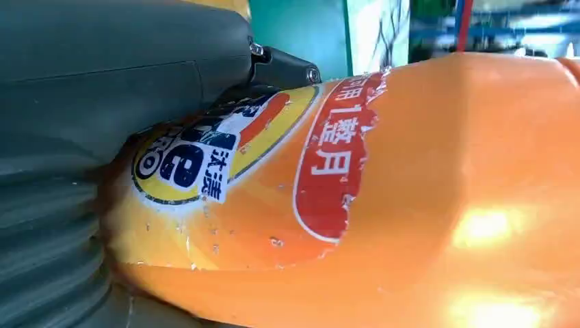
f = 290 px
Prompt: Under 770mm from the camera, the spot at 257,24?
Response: Yep

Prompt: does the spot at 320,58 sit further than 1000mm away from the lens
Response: Nope

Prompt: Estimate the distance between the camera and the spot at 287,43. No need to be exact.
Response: Approximately 484mm

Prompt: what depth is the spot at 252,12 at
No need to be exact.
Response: Approximately 408mm

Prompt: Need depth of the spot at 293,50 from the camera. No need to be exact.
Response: Approximately 502mm

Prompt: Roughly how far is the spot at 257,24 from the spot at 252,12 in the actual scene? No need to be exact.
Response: Approximately 17mm

